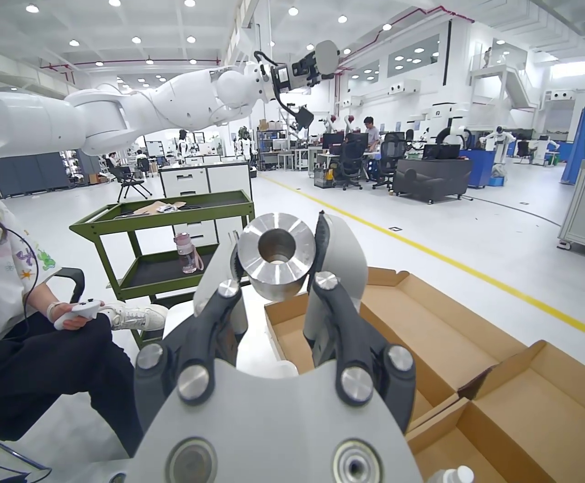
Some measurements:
farther from viewpoint the spot at (x=164, y=186) vs the spot at (x=184, y=67): spot at (x=184, y=67)
foreground pick, the spot at (x=148, y=24) vs the spot at (x=443, y=222): spot at (x=443, y=222)
the spot at (x=396, y=13) camera depth (m): 4.58
viewer distance to the spot at (x=252, y=122) (m): 6.16
distance camera to the spot at (x=410, y=143) (m): 3.83
